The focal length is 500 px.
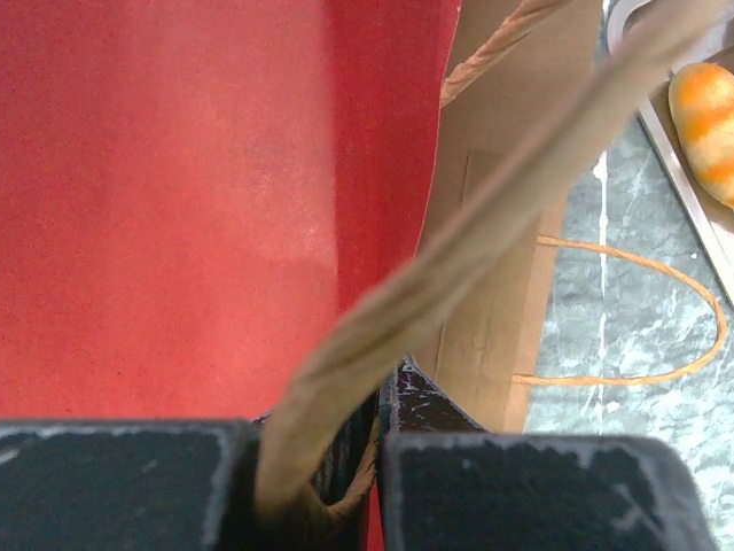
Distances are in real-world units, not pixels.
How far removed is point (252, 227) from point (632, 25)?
0.290 m

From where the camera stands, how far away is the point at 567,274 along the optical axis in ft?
1.072

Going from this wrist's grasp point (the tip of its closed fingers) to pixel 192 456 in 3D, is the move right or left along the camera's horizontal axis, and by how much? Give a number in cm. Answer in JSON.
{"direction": "left", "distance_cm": 1.6}

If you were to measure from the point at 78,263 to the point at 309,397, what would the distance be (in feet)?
0.649

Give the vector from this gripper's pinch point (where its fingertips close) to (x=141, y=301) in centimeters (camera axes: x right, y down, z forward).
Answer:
(-11.3, -0.6, 9.7)

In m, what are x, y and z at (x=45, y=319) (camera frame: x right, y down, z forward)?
(-0.151, 0.021, 0.242)

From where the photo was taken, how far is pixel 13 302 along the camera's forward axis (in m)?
0.240

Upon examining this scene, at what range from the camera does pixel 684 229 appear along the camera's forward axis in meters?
0.333

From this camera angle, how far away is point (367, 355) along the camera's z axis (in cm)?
11.8

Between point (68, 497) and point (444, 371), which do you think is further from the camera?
point (444, 371)

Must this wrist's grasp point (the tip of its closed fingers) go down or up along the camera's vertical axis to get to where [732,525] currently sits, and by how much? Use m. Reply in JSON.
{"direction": "down", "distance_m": 0.158}

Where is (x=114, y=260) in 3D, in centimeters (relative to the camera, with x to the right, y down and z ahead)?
(-12.1, -0.7, 24.5)

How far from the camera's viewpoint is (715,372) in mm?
331

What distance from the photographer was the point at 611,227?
12.99 inches

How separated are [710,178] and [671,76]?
0.077m

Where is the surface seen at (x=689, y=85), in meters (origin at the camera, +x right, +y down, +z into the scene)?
(0.214, -0.126, 0.312)

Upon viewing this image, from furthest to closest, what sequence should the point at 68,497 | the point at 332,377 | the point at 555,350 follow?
the point at 555,350
the point at 332,377
the point at 68,497

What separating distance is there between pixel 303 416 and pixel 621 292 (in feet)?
1.010

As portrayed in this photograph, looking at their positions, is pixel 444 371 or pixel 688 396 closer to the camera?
pixel 444 371

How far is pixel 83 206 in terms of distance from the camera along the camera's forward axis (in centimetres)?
24.2

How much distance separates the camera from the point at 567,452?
32 mm

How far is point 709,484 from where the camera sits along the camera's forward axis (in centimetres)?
32.7

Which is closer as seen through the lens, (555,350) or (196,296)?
(196,296)

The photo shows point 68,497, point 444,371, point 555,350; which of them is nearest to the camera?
point 68,497

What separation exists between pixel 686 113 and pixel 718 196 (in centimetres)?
6.1

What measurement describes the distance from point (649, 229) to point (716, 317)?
80 mm

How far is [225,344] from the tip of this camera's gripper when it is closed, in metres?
0.118
